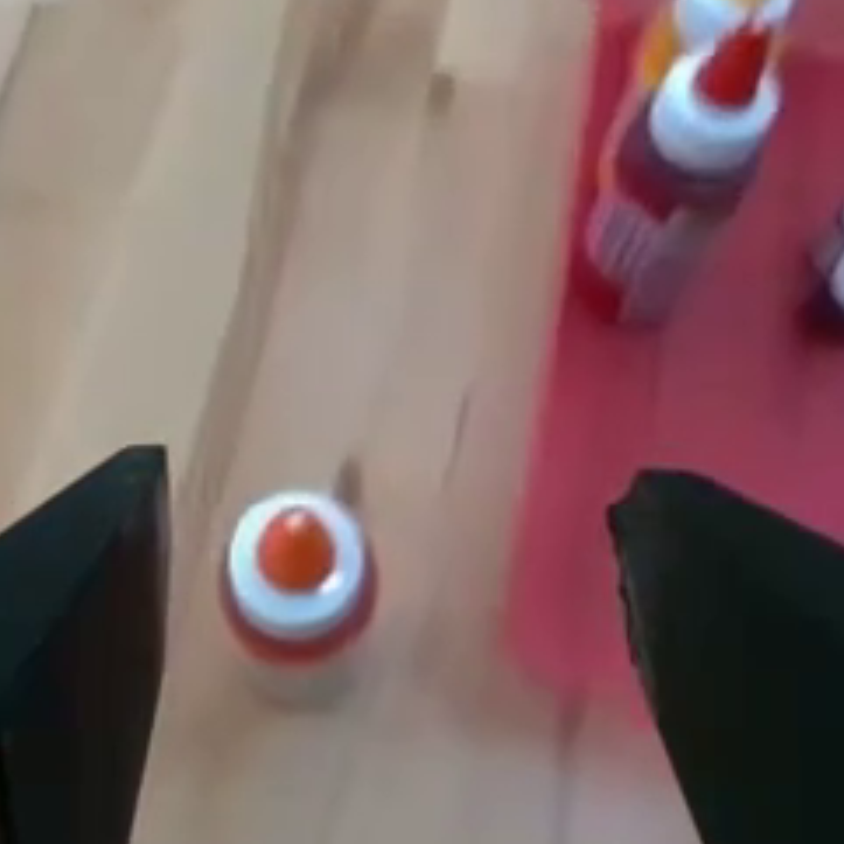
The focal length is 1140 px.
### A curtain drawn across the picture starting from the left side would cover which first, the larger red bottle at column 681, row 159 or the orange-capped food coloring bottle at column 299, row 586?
the orange-capped food coloring bottle

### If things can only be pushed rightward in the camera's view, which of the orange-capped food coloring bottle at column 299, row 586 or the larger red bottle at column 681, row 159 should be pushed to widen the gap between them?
the larger red bottle

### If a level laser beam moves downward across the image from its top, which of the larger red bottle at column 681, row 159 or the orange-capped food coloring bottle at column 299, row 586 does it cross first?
the larger red bottle

